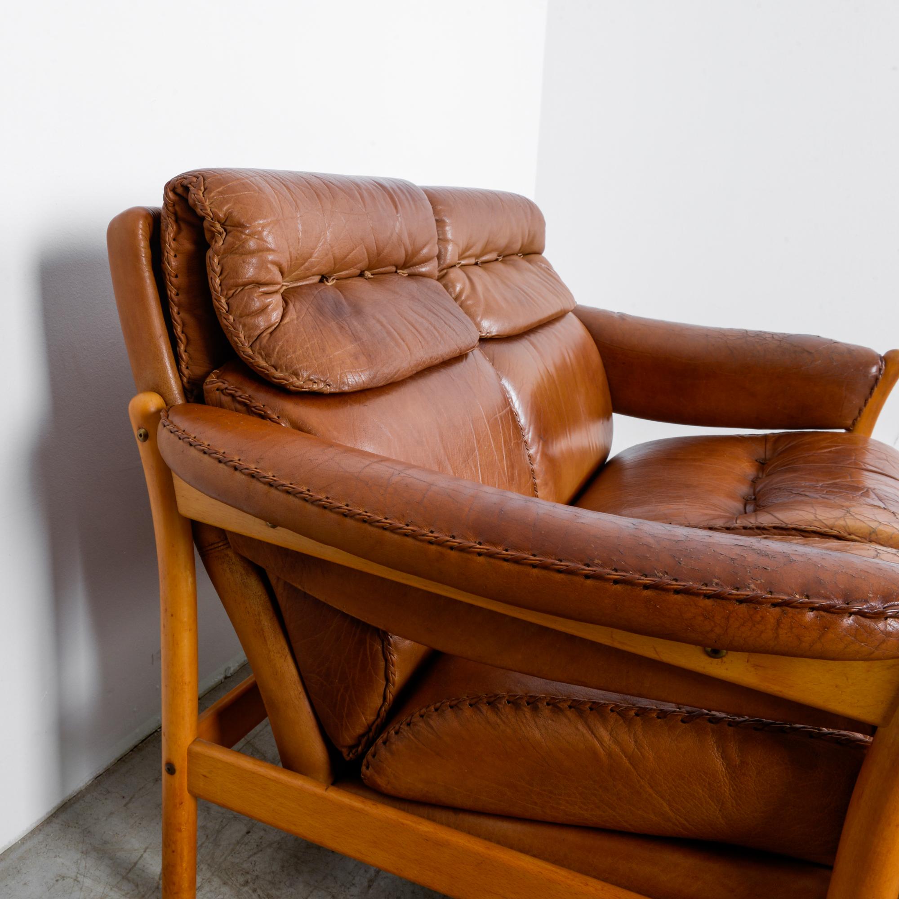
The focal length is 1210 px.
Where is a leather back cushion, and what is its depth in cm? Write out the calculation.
Position in the image: (386, 360)
Endpoints: (332, 176), (427, 652)
Size in pixels = sqrt((427 - 332)^2 + (652 - 176)^2) = 485 px
Actual size: about 58.9 cm
Depth = focal length * actual size / size in pixels = 1210 * 58.9 / 485 = 146.9 cm
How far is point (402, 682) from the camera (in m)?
1.322
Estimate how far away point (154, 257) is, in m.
1.323
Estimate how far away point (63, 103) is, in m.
1.487
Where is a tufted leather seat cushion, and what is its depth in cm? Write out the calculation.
Position in the image: (614, 763)
Endpoints: (384, 731), (847, 795)
Size in pixels = sqrt((847 - 384)^2 + (795 - 731)^2) = 467 px
Actual size: about 46.2 cm
Depth = focal length * actual size / size in pixels = 1210 * 46.2 / 467 = 119.7 cm
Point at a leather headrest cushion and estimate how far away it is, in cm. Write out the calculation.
Position in the image: (320, 274)
Endpoints: (166, 201), (471, 347)
Size in pixels = sqrt((471 - 166)^2 + (347 - 201)^2) = 338 px
Actual size: about 38.9 cm
Depth = focal length * actual size / size in pixels = 1210 * 38.9 / 338 = 139.3 cm
